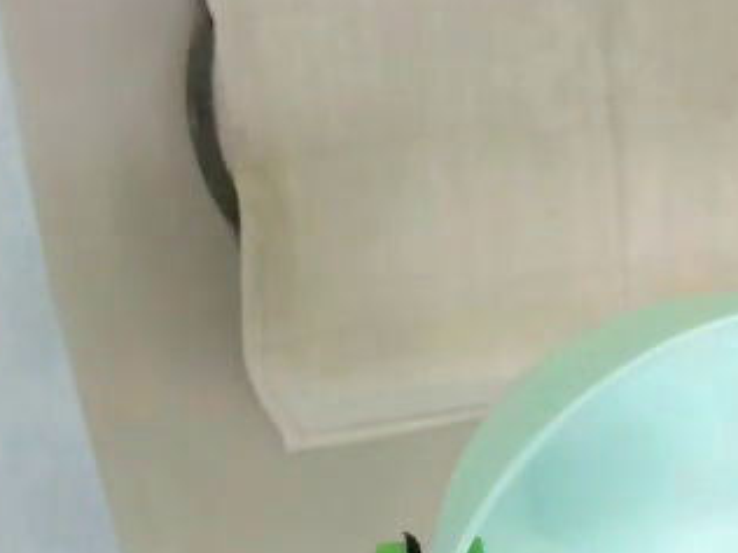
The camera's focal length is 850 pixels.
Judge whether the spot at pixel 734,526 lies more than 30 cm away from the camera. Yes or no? no
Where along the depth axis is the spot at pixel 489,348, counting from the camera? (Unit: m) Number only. 0.463
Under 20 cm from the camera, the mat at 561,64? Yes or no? no
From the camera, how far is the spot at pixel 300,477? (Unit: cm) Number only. 49.4
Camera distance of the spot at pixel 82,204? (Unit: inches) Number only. 16.8
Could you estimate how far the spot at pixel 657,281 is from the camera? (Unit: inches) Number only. 18.5
